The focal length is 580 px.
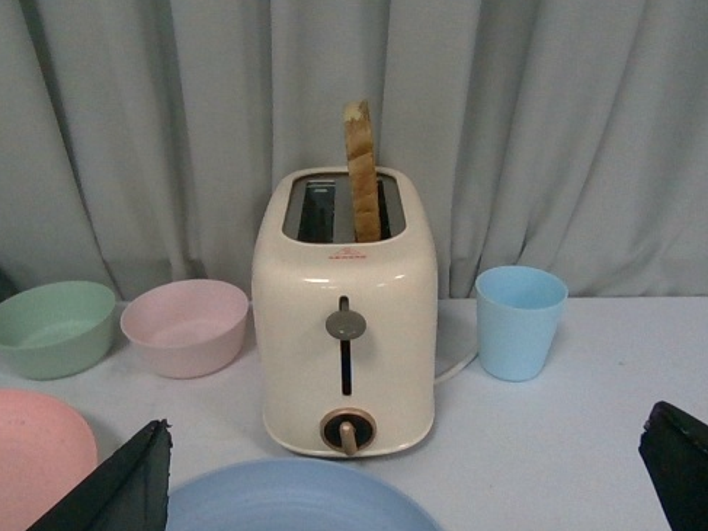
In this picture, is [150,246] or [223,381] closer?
[223,381]

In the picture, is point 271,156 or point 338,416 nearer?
point 338,416

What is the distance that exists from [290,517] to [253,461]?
0.04m

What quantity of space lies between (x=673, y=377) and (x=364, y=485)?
1.017 ft

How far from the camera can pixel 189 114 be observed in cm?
49.4

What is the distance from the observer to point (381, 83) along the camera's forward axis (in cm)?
49.9

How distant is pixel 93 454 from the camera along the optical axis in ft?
1.27

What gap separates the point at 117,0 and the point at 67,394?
0.33 m

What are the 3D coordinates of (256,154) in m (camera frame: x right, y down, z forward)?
(-0.088, -0.099, 0.522)

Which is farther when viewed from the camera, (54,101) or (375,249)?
(54,101)

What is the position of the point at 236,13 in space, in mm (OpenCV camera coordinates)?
(-92, -196, 456)

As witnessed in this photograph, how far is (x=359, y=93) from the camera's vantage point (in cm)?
49.9

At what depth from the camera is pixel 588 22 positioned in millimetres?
470

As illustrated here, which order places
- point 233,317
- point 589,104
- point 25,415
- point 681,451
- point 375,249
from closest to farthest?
1. point 681,451
2. point 375,249
3. point 25,415
4. point 589,104
5. point 233,317

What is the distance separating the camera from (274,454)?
432 mm

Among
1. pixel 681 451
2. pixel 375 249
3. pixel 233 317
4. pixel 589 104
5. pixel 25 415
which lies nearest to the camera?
pixel 681 451

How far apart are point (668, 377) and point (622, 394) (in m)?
0.05

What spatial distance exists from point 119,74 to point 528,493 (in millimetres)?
449

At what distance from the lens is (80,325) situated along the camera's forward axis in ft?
1.88

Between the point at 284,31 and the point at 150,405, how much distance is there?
1.064 feet

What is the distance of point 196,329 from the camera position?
0.57 m

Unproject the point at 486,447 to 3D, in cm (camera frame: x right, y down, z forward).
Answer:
(10.0, 13.8, 43.6)

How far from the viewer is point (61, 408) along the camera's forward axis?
42.9 cm
